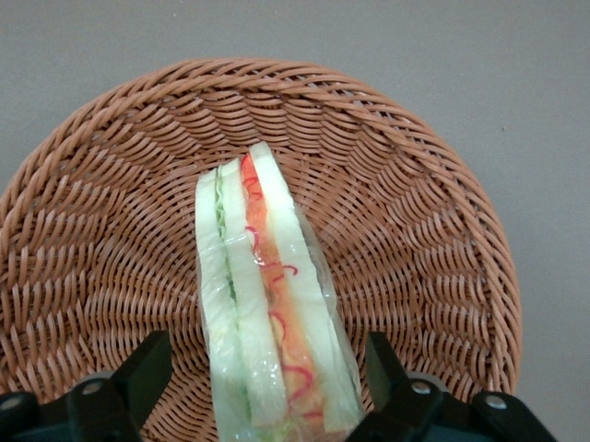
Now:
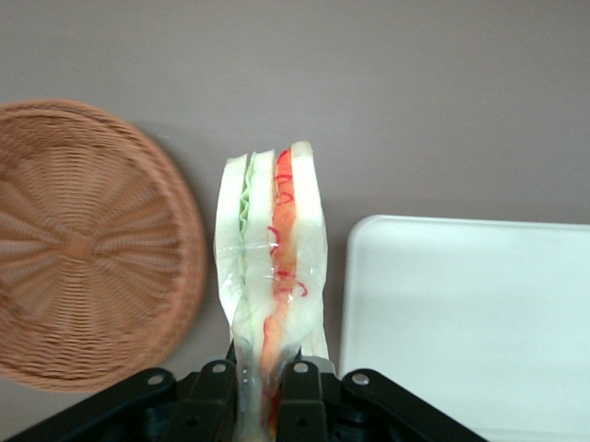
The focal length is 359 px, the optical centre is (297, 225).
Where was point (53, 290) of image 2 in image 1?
[191, 383]
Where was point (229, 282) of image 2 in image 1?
moved
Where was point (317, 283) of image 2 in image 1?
moved
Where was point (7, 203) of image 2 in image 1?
[138, 229]
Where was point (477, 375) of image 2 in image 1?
out of view
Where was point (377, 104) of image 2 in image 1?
out of view
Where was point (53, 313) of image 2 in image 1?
[183, 420]
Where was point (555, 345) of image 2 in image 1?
out of view
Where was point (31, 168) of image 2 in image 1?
[190, 175]
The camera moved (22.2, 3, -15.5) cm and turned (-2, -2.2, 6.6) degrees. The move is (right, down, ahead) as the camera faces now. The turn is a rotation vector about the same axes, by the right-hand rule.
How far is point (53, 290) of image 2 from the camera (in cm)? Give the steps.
Same point in image 1: (191, 383)
Lens distortion: small
Without the rotation = (191, 383) rotated by (2, 2.2, -6.6) degrees = (225, 377)
Parallax in x = 225 - 53 = 172 px
Pixels from centre = 225 - 297 = -72 px
Depth = (focal length * move right - pixels from centre * move ahead) / parallax = (359 * 22.2 - (-72) * (-15.5)) / 172 = (7969.8 - 1116) / 172 = 6853.8 / 172 = 39.8 cm
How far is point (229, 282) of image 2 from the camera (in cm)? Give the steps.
Same point in image 1: it moved, so can't triangulate
Depth ≈ 13.9 cm
